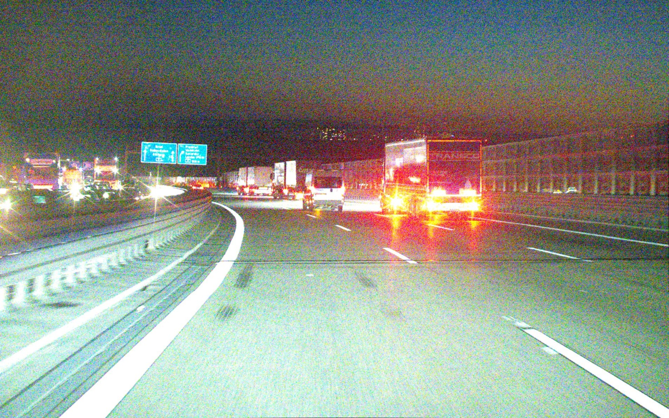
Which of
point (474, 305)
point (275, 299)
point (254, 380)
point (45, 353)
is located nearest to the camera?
point (254, 380)

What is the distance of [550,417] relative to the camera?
27.1 feet

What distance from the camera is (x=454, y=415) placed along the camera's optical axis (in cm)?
833

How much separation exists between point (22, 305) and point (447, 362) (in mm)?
5420

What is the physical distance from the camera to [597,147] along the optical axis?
57341 mm

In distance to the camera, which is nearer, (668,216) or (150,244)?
(150,244)

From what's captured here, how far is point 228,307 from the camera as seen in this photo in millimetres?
16293

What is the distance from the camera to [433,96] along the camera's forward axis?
5331 cm

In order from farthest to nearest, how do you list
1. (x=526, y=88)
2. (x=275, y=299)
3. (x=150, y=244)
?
(x=526, y=88)
(x=150, y=244)
(x=275, y=299)

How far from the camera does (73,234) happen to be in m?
14.7

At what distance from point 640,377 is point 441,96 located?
143ft

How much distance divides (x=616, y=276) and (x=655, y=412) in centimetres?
1389

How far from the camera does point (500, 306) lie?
1656cm

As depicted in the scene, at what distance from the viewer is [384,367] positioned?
10526mm

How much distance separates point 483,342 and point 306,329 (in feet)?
7.29

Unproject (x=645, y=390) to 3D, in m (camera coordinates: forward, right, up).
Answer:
(9.35, 2.45, -1.45)

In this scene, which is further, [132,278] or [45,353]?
[132,278]

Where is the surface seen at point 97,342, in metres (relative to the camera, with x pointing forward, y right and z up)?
(12.20, -2.40, -1.40)

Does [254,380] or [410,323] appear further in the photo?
[410,323]

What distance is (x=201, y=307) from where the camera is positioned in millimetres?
16177

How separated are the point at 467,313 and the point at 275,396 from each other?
6618 millimetres

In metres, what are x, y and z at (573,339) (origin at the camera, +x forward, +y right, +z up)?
(12.68, 2.56, -1.42)

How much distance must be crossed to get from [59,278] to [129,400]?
525 cm
